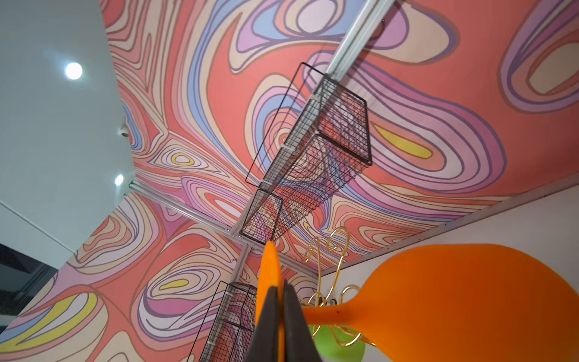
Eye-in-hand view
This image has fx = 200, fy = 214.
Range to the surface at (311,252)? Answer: 87.4 centimeters
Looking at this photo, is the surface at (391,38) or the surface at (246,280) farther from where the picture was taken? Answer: the surface at (246,280)
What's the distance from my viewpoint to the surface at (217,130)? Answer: 58.3 centimeters
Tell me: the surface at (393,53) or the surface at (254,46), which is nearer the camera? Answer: the surface at (393,53)
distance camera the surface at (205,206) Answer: 90.2 centimeters
